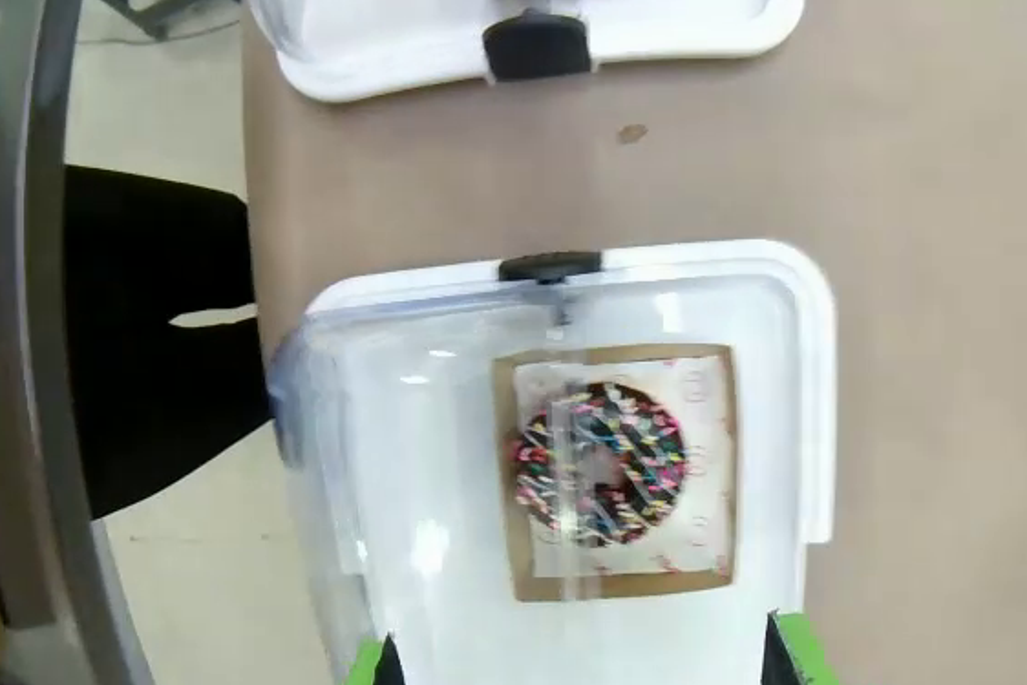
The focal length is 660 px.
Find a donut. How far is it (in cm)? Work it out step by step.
Position in the image: (620, 426)
Edges: (542, 523), (660, 405)
Apparent span = sqrt((660 - 542)^2 + (523 - 405)^2) = 167 px
Physical span ≈ 9.2 cm
Distance from the camera = focal length * physical span / apparent span = 660 * 9.2 / 167 = 36.4 cm
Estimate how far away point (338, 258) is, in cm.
37.4
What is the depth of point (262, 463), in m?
1.386
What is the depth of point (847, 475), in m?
0.394
